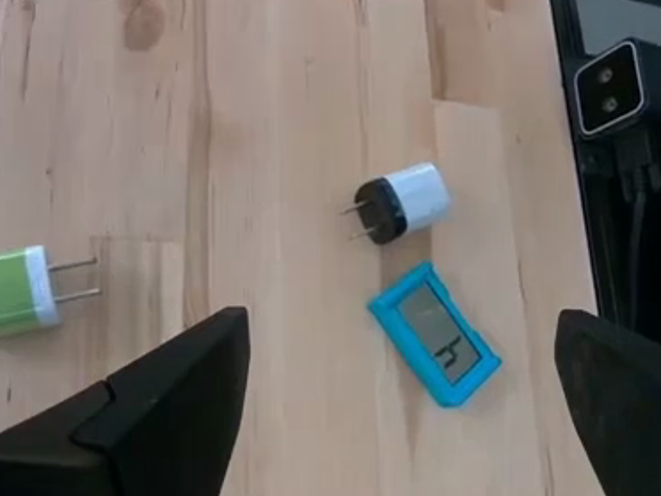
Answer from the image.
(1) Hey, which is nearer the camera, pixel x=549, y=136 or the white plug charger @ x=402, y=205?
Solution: the white plug charger @ x=402, y=205
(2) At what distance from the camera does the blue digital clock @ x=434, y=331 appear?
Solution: 27.5 cm
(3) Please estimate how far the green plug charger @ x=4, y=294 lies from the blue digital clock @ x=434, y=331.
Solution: 18.0 cm
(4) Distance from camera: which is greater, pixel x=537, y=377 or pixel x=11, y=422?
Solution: pixel x=537, y=377
